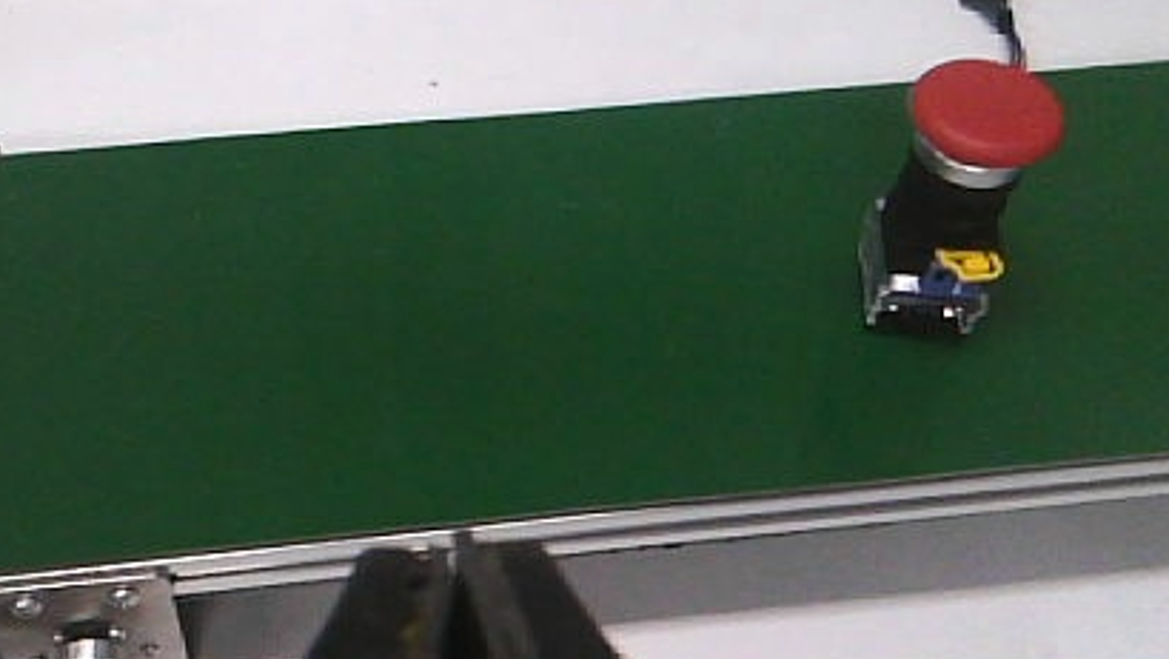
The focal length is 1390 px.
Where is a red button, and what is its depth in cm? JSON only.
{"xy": [990, 115], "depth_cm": 35.8}
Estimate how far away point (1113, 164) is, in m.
0.445
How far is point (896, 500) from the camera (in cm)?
37.8
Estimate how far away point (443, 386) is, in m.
0.393
